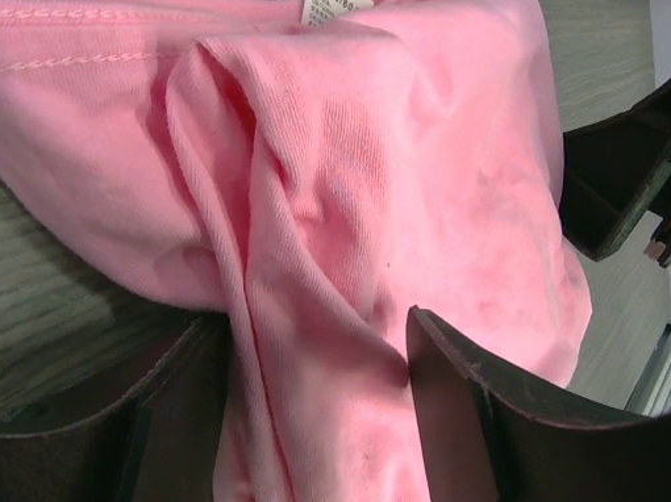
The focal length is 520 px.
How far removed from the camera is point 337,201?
5.15 inches

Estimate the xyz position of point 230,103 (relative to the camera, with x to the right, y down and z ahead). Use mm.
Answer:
(-24, -34, 117)

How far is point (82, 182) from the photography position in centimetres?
10.8

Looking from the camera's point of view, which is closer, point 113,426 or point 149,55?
point 113,426

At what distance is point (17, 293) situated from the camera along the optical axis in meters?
0.114

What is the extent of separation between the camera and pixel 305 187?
0.411 feet

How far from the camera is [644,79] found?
545 millimetres

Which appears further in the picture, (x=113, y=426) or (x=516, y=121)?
(x=516, y=121)

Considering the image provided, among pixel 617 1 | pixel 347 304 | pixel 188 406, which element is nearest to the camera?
pixel 188 406

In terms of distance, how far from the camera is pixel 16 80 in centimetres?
9.7

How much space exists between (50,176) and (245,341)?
5.7 centimetres

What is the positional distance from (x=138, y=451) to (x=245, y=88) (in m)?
0.076

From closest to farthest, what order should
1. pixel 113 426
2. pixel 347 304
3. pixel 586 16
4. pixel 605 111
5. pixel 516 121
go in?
pixel 113 426 → pixel 347 304 → pixel 516 121 → pixel 586 16 → pixel 605 111

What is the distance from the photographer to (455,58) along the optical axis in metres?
0.172

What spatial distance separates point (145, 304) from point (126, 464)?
7.1 cm

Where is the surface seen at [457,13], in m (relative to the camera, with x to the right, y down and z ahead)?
(0.041, -0.081, 0.176)

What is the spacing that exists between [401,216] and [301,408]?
0.199 ft

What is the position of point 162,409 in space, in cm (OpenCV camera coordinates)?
(-2.9, 2.7, 8.6)

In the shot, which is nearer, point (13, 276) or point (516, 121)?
point (13, 276)

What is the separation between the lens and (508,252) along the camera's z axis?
205 millimetres

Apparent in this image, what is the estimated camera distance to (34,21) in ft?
0.317

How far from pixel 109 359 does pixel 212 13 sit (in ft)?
0.313

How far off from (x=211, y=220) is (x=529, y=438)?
83 mm
